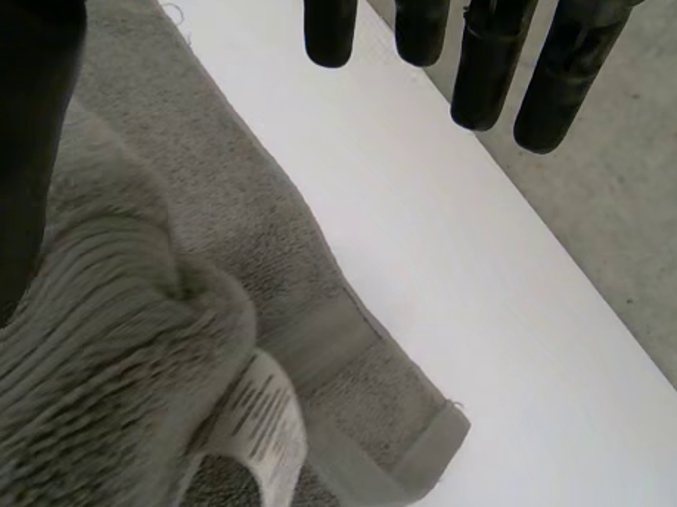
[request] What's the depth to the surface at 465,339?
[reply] I'd estimate 414 millimeters.
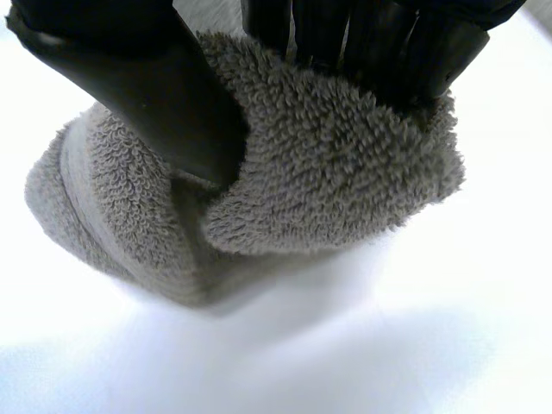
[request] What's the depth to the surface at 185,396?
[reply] I'd estimate 276 millimeters.
